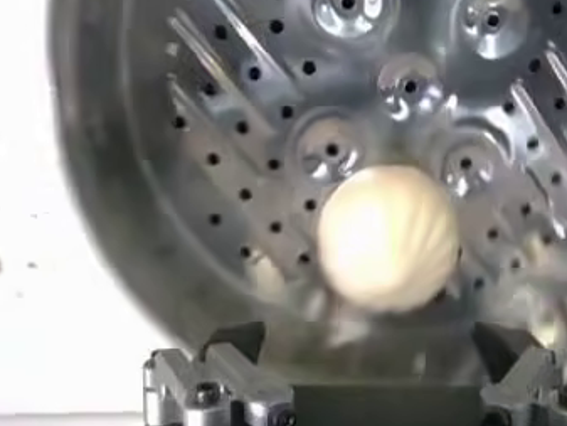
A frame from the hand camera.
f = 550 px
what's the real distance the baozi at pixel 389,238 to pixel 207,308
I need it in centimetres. 9.7 cm
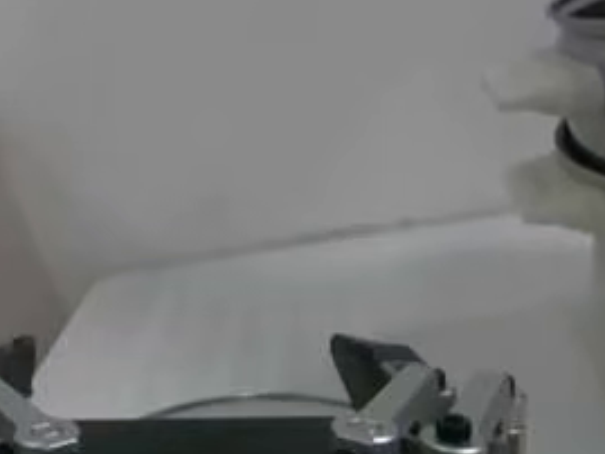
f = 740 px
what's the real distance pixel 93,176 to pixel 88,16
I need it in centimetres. 16.5 cm
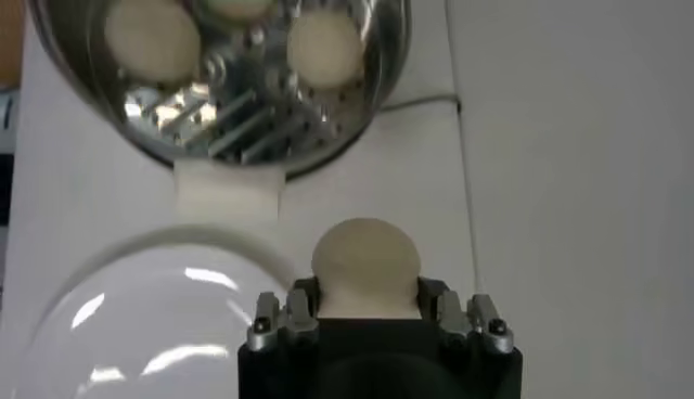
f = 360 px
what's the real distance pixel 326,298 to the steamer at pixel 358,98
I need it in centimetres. 22.4 cm
